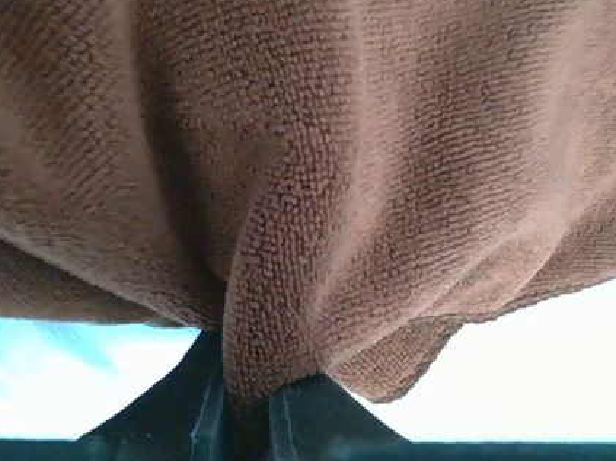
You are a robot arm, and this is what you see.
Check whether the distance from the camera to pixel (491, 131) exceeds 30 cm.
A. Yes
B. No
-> B.
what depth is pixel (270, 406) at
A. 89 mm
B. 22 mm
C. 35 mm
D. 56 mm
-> A.
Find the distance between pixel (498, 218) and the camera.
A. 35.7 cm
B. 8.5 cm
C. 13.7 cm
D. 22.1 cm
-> C.
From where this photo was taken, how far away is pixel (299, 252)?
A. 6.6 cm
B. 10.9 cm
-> B.
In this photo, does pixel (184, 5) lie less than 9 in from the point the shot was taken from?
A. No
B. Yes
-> B.
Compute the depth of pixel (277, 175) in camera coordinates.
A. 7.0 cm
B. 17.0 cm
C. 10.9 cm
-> C.
